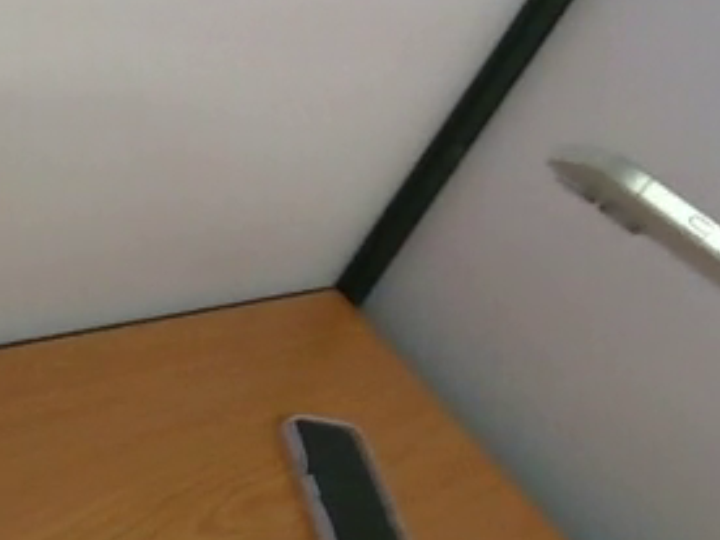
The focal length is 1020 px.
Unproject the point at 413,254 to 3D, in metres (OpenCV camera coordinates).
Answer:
(0.054, -0.018, 1.091)

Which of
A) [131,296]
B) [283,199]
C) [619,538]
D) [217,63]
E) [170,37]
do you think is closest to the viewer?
[170,37]

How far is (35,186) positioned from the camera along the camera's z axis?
67.1 centimetres

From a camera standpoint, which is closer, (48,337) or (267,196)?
(48,337)

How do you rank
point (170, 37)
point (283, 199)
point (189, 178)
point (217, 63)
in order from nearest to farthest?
1. point (170, 37)
2. point (217, 63)
3. point (189, 178)
4. point (283, 199)

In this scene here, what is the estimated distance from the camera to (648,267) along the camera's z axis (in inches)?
37.40

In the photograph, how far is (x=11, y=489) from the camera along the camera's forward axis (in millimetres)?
668

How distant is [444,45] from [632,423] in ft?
1.262

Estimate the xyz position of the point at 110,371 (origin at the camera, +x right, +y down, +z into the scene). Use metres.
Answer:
(-0.198, 0.080, 0.805)

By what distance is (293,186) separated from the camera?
35.61 inches

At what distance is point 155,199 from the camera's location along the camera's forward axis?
0.777m

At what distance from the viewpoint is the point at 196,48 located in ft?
2.247

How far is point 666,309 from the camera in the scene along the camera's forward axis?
94.3 cm

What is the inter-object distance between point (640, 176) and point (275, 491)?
22.18 inches

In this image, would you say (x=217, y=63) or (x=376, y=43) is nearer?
(x=217, y=63)

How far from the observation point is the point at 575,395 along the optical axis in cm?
100.2

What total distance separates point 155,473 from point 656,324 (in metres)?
0.471

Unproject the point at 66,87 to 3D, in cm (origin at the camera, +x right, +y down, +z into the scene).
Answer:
(-18.6, -11.5, 62.5)

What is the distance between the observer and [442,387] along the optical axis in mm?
1086

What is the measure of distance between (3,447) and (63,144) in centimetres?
21.1

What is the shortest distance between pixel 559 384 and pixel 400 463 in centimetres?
19.0

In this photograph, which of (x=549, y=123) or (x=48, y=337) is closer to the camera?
(x=48, y=337)

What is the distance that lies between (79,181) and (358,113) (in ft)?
0.941
